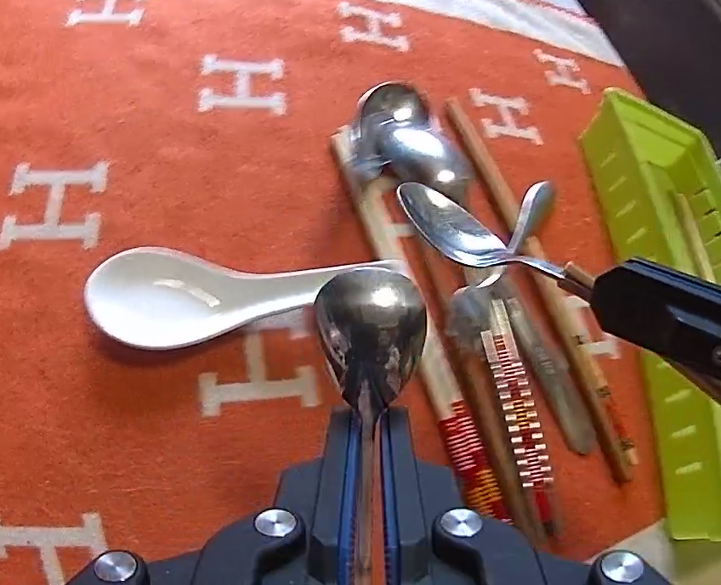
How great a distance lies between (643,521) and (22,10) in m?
0.46

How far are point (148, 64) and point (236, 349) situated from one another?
0.17 metres

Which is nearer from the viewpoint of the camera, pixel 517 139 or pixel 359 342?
pixel 359 342

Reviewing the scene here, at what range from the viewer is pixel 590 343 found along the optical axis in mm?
268

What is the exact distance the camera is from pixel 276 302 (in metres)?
0.21

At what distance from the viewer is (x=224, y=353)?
201 millimetres

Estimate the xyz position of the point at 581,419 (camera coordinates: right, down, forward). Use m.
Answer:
(0.110, 0.064, 0.240)

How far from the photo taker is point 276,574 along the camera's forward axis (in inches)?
2.89

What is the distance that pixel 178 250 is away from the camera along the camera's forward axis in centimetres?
21.2

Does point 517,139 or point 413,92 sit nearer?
point 413,92

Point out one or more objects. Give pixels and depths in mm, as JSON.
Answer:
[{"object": "white ceramic spoon", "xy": [164, 310], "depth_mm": 190}, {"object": "slim-handled metal spoon", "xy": [372, 331], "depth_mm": 119}]

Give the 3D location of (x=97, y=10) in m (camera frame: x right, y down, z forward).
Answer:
(-0.161, -0.170, 0.255)

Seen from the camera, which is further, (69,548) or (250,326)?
(250,326)

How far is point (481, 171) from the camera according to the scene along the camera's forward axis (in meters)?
0.29

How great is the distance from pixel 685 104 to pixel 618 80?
422mm

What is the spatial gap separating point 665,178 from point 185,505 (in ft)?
1.36

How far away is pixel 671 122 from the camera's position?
13.39 inches

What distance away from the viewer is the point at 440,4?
370 millimetres
